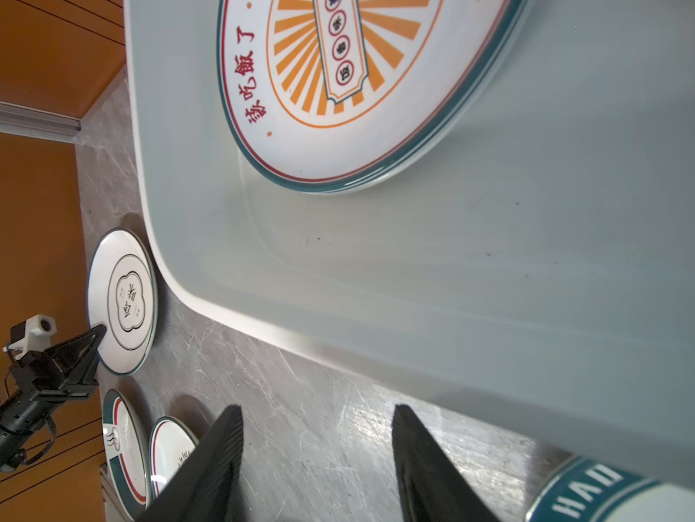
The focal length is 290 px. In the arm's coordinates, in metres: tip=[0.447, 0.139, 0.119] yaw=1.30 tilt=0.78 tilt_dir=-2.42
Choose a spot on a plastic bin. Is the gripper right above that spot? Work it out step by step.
Plastic bin: pixel (524, 281)
Going straight down, the gripper lands at: (422, 334)
Offset right in the image ≈ 0.049 m
Offset up in the image ≈ 0.034 m
Image right, in the arm's axes = (cos(yaw), sin(yaw)) = (cos(1.30), sin(1.30)) = (0.267, 0.964)
Image up, in the arm's axes = (-sin(yaw), cos(yaw)) = (-0.964, 0.267)
Move = offset right × image right + offset up × image up = 0.049 × (0.267, 0.964) + 0.034 × (-0.964, 0.267) = (-0.020, 0.056) m
Target = tip + move = (0.447, 0.139) + (-0.020, 0.056) = (0.427, 0.195) m
Length of the move = √((-0.020)² + 0.056²) = 0.059 m
Lined up (within 0.02 m)? 0.059 ≥ 0.02, so no
